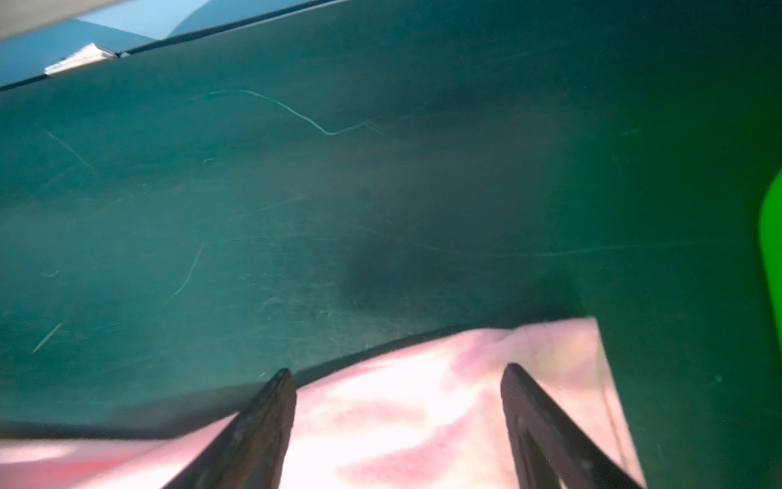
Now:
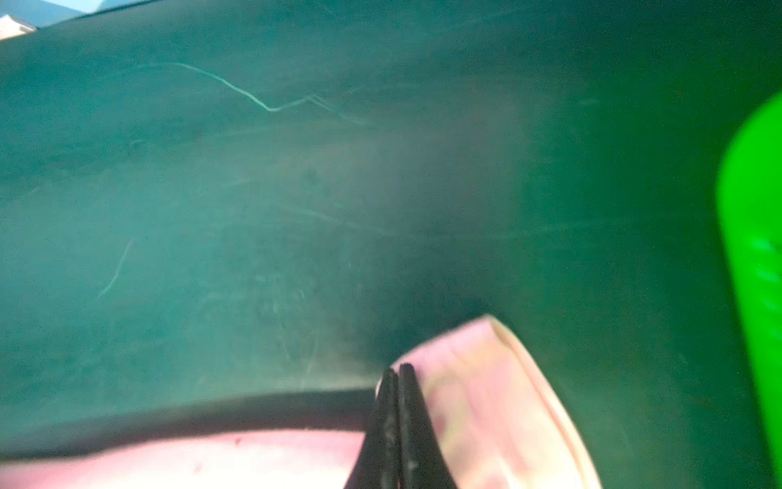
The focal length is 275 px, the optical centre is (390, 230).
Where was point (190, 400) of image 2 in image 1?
[252, 391]
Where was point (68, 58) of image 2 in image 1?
[149, 84]
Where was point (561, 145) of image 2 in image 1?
[602, 172]
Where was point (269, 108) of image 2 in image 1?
[327, 132]
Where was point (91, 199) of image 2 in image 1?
[168, 209]
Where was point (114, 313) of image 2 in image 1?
[186, 311]
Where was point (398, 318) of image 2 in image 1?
[443, 327]
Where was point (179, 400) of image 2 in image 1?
[242, 391]
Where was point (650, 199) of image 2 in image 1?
[689, 226]
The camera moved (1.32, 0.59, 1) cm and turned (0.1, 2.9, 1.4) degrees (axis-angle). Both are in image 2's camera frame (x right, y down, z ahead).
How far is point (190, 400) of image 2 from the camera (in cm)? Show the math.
Same point in image 1: (252, 391)
Lens distortion: small, but non-square pixels can throw off triangulation
Depth by eye ≈ 10.8 cm
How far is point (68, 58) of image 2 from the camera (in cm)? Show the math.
Same point in image 1: (149, 84)
Lens distortion: small, but non-square pixels can throw off triangulation
Depth by eye ≈ 12.1 cm
